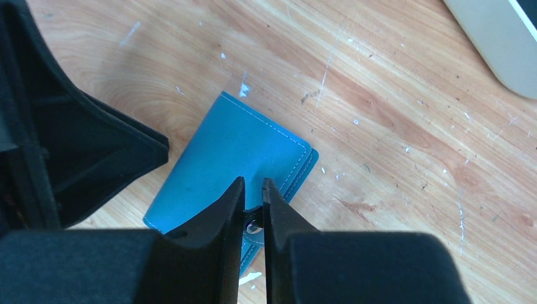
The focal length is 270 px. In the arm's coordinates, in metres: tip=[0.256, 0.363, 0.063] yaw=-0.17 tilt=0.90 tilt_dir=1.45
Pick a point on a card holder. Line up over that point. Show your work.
Card holder: pixel (234, 152)
Spot straight below the gripper: (261, 180)
Gap right in the image: about -0.016 m
Gap up in the image: about 0.020 m
Image right, in the arm's axes = (cos(yaw), sin(yaw)) = (cos(-0.17), sin(-0.17)) = (0.986, -0.169)
Image up, in the arm's axes = (-sin(yaw), cos(yaw)) = (0.169, 0.986)
Move = gap right * image right + gap up * image up = -0.016 * (0.986, -0.169) + 0.020 * (0.169, 0.986) = (-0.012, 0.022) m
New position = tip + move = (0.256, 0.363) + (-0.012, 0.022) = (0.244, 0.385) m
Length of the move = sqrt((-0.012)^2 + 0.022^2) = 0.025 m
Lined up to begin with (within 0.02 m)? 0.025 >= 0.02, so no
